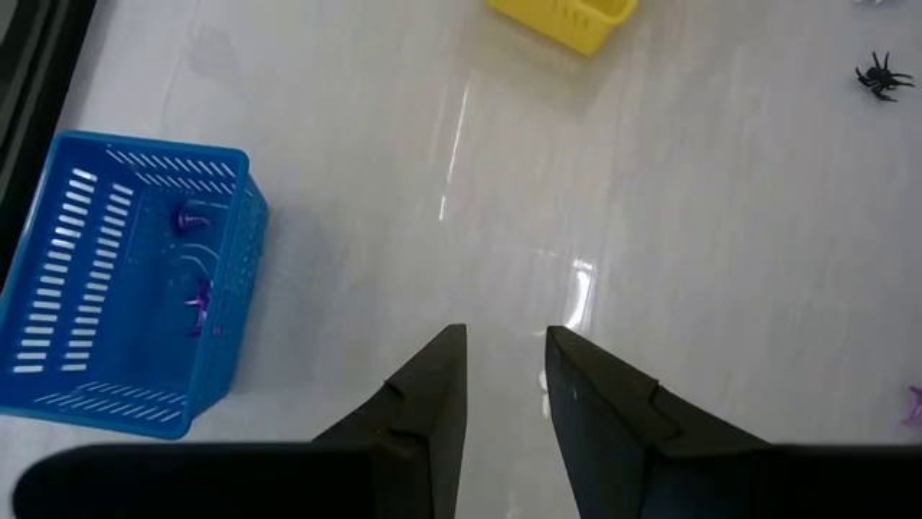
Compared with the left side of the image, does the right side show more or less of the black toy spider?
More.
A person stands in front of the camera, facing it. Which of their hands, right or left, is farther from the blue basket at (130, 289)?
Left.
